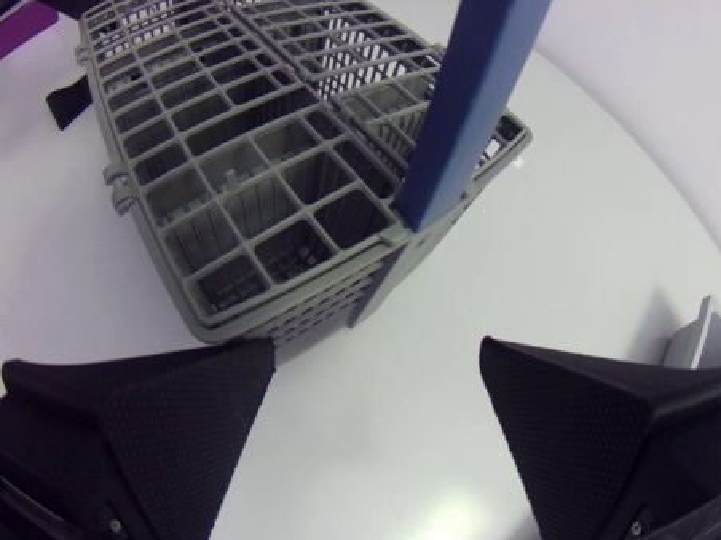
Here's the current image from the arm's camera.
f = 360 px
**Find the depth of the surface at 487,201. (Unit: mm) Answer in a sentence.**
Measured from the camera, the surface at 487,201 is 273 millimetres away.

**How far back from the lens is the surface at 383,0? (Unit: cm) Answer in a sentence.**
The camera sees the surface at 383,0 at a depth of 40.1 centimetres.

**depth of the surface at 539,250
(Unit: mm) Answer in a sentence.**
Measured from the camera, the surface at 539,250 is 263 millimetres away.

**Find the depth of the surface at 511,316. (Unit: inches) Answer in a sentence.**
Relative to the camera, the surface at 511,316 sits at a depth of 9.2 inches.

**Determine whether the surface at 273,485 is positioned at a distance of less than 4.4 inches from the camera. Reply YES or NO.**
NO

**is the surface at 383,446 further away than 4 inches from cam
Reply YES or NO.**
YES

